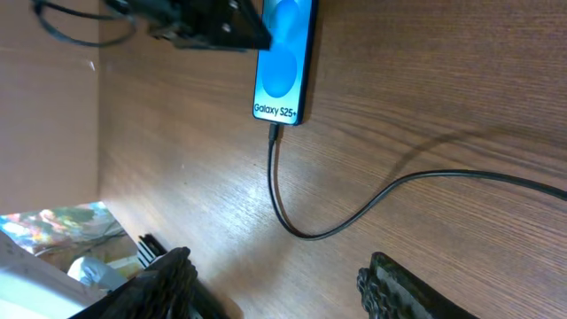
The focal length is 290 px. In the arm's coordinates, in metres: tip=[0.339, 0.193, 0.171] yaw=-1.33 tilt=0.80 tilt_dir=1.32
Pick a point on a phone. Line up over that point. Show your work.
Phone: at (288, 14)
Going straight down, the gripper lands at: (433, 190)
Offset right in the picture ~ -0.146 m
Offset up in the picture ~ 0.170 m
Picture right, in the arm's axes = (cos(yaw), sin(yaw)) = (cos(-1.33), sin(-1.33)) = (0.238, -0.971)
Picture up, in the arm's axes = (-sin(yaw), cos(yaw)) = (0.971, 0.238)
Move = offset right * picture right + offset up * picture up = -0.146 * (0.238, -0.971) + 0.170 * (0.971, 0.238) = (0.130, 0.182) m
Goal = tip + move = (0.339, 0.193) + (0.130, 0.182) = (0.469, 0.375) m
Length of the move = sqrt(0.130**2 + 0.182**2) = 0.224 m
Lined up before moving (within 0.02 m)? 0.224 >= 0.02, so no
